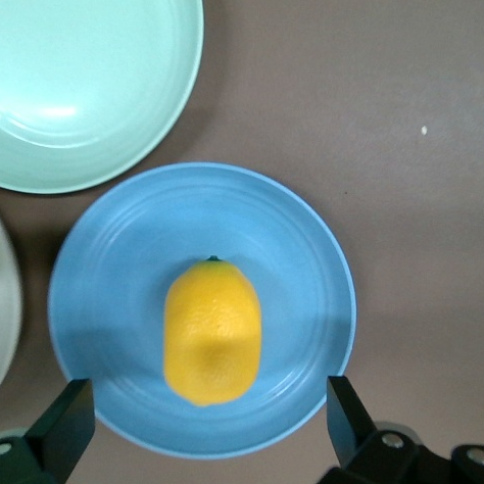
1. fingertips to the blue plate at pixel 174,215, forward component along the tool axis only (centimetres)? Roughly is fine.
10 centimetres.
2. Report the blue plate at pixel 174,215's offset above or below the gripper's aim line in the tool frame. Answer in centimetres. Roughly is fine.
Move the gripper 6 centimetres up.
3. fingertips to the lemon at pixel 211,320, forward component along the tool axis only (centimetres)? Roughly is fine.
6 centimetres.
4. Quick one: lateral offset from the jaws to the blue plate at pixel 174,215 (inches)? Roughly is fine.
Left: 1 inch.
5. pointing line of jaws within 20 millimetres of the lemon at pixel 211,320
Yes.
